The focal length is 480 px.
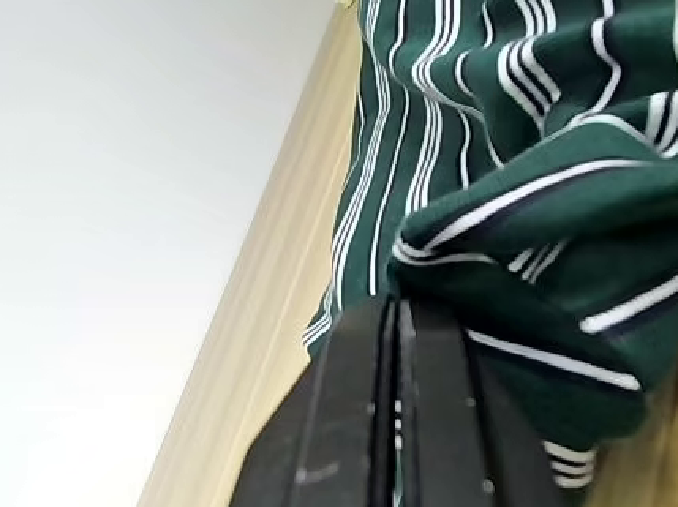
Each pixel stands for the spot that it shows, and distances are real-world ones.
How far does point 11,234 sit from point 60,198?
6.3cm

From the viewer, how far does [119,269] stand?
2.062 feet

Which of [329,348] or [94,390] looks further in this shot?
[94,390]

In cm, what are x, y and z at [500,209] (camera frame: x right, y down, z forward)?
(2.7, -0.7, 7.8)

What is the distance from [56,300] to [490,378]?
0.634 meters

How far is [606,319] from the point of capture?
0.257 feet

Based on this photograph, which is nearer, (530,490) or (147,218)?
(530,490)

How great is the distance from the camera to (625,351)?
7.8cm

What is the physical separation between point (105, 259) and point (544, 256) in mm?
628

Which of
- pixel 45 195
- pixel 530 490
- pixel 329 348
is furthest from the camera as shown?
pixel 45 195

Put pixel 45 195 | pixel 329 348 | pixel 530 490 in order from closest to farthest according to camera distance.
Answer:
1. pixel 530 490
2. pixel 329 348
3. pixel 45 195

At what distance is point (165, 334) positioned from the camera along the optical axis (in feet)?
2.120

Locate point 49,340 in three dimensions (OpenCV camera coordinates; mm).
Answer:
(-330, 100, 591)

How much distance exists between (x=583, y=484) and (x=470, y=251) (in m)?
0.060

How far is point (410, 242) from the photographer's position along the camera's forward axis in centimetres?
8.3

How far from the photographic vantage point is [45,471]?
1.915ft

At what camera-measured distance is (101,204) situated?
2.044ft

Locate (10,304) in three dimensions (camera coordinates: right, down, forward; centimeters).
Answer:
(-36.2, 5.6, 57.5)

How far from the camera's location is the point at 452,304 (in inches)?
3.31

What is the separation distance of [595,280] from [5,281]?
0.643 metres

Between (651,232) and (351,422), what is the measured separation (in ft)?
0.202

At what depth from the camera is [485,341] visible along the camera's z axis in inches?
3.33
